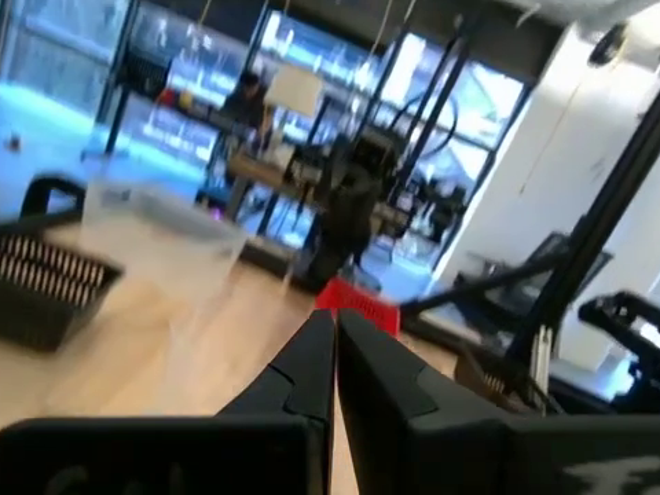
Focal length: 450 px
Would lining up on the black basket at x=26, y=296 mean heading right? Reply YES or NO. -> NO.
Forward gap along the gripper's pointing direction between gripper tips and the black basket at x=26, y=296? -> Roughly 210 millimeters.
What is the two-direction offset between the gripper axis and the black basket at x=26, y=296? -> 214 millimeters left and 92 millimeters down.
